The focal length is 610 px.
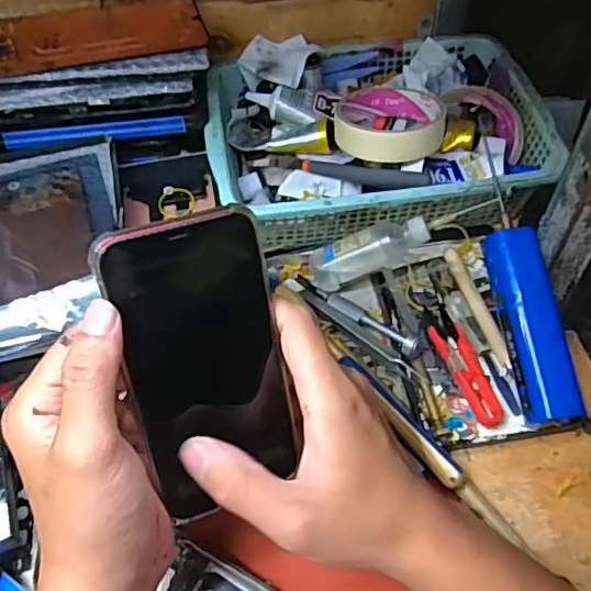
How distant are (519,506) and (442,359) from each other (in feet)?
0.353

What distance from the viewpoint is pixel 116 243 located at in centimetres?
26.7

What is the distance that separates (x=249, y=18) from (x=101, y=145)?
17.0 cm

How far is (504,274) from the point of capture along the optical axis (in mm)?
419

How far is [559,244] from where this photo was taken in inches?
15.84

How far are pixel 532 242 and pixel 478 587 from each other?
0.234 meters

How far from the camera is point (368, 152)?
475 mm

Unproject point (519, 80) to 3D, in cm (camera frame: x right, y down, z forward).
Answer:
(18.9, -18.2, 52.0)

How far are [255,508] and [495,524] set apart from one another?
0.578ft

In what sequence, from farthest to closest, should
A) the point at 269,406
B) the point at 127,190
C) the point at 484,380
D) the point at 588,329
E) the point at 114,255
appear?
the point at 588,329
the point at 127,190
the point at 484,380
the point at 269,406
the point at 114,255

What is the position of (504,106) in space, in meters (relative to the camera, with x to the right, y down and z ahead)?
(0.173, -0.157, 0.509)

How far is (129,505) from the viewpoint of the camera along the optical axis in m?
0.253

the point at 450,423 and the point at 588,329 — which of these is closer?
the point at 450,423

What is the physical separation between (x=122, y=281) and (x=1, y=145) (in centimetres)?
27.4

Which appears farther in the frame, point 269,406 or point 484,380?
point 484,380

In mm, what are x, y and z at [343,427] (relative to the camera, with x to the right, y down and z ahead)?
(23, 63, 290)

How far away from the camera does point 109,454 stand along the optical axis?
24.9 cm

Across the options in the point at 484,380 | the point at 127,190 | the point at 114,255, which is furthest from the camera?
the point at 127,190

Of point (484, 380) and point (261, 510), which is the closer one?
point (261, 510)

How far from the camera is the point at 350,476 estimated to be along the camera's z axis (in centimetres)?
28.6

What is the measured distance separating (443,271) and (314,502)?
9.94 inches

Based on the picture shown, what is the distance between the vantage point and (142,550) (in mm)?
265

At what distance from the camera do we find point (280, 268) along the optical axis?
500 mm
